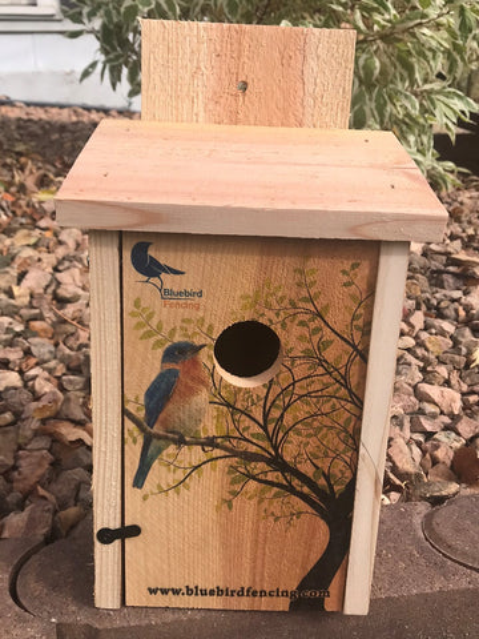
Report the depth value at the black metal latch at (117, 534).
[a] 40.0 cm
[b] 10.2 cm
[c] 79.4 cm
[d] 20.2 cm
[c]
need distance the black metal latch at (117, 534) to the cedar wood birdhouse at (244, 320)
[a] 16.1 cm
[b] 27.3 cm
[a]
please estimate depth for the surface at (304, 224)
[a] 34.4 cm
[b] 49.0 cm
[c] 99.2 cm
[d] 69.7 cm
[d]
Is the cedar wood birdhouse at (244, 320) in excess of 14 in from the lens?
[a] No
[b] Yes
[b]
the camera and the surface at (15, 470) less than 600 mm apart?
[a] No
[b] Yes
[a]
